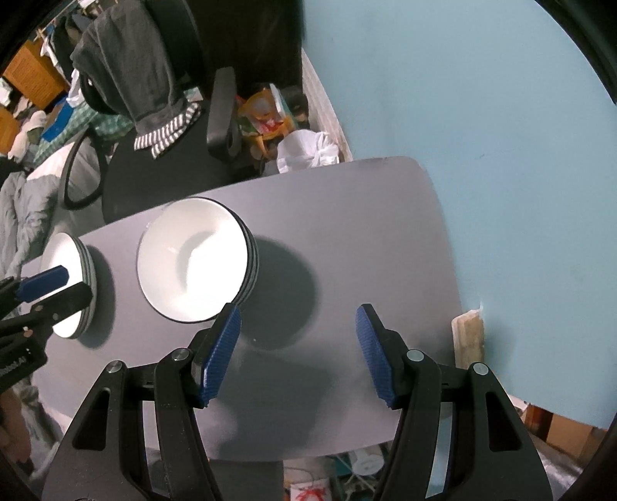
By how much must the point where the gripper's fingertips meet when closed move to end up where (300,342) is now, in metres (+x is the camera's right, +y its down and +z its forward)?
(0.000, 0.068, 0.127)

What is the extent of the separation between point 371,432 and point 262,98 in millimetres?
927

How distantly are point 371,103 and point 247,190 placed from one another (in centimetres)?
29.8

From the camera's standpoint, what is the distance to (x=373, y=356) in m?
0.088

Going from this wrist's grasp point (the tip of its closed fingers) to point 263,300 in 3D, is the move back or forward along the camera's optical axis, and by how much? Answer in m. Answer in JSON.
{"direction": "forward", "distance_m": 0.137}

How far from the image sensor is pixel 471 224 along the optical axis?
0.217 m

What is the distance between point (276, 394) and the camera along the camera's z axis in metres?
0.245

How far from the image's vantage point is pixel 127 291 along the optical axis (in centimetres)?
27.2

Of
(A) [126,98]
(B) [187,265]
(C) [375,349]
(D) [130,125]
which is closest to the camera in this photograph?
(C) [375,349]

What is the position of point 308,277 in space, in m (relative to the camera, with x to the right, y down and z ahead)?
(0.010, 0.031, 0.270)

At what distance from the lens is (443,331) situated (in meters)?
0.250

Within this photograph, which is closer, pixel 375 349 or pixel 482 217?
pixel 375 349

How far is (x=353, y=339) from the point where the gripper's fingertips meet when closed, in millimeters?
154

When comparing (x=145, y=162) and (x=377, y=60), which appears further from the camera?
(x=145, y=162)

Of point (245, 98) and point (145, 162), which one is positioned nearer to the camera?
point (145, 162)

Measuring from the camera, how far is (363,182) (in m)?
0.288

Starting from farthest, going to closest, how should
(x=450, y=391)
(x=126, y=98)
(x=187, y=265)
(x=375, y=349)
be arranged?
(x=126, y=98)
(x=187, y=265)
(x=375, y=349)
(x=450, y=391)

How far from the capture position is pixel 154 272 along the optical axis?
201 millimetres

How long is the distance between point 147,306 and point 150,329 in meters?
0.031

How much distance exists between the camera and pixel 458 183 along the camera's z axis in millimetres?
223

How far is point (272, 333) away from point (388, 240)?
175mm

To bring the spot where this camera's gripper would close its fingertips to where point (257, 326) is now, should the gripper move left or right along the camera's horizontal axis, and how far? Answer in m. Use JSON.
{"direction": "left", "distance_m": 0.049}

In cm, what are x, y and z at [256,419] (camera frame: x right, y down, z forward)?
(-5.4, 20.9, 23.8)

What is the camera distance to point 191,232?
9.14 inches

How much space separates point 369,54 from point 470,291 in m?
0.406

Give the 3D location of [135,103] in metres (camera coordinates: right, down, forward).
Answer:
(-0.503, -0.450, 0.495)

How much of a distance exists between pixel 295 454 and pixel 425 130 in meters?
0.457
